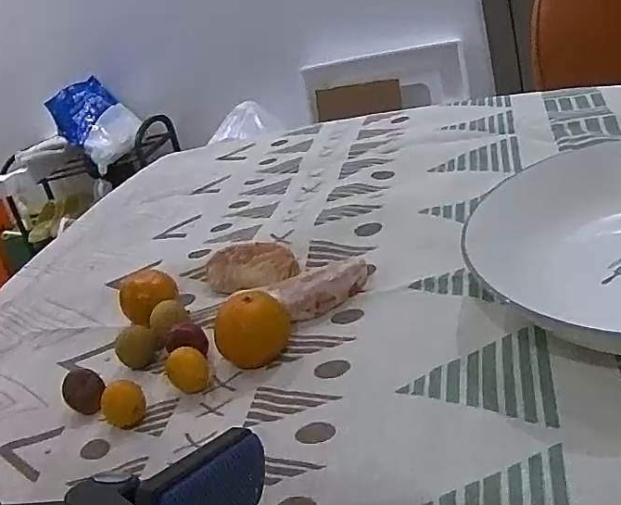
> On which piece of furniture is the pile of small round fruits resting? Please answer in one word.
Table
> Say the depth of the point at 400,498. A rough figure will do.
About 26 cm
> Which one is more in the foreground, the point at 531,471 or the large orange at 249,329?
The point at 531,471
> Give an estimate of the distance between the point at 358,103 and the point at 547,82. A rough figure will do.
About 116 cm
> Checking: how far is the point at 400,498 from the large orange at 249,329? A rough figure will do.
About 13 cm
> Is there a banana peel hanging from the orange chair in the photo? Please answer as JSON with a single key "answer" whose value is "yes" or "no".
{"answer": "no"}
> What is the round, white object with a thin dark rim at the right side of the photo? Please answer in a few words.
A white plate
